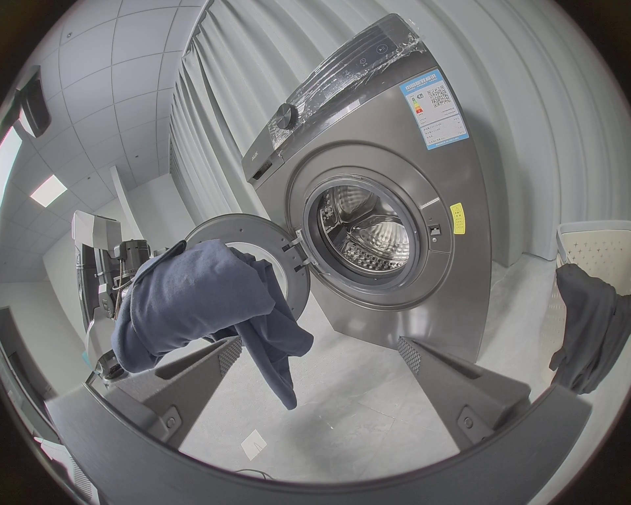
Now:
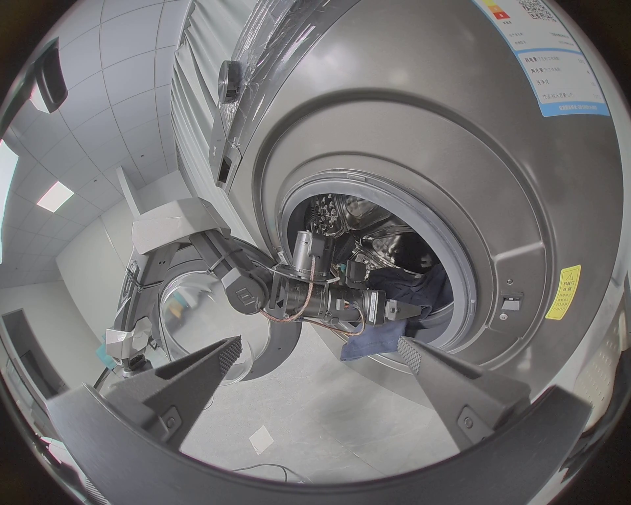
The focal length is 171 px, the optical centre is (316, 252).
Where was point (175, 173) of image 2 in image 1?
[166, 175]
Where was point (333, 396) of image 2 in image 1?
[333, 360]
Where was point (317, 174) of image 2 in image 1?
[336, 175]
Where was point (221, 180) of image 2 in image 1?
[255, 177]
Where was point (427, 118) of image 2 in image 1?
[386, 154]
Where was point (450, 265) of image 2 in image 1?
[400, 214]
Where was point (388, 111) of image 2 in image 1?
[372, 150]
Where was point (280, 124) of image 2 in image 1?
[319, 148]
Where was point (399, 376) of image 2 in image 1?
[387, 321]
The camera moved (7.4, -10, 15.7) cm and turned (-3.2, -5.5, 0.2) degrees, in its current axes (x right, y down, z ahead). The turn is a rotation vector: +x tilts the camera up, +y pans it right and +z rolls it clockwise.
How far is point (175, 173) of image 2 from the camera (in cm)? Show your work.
In image 1: (166, 175)
Lens distortion: too large to triangulate
Estimated depth: about 309.6 cm
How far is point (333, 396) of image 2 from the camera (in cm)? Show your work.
In image 1: (333, 360)
Lens distortion: too large to triangulate
Estimated depth: about 49.2 cm
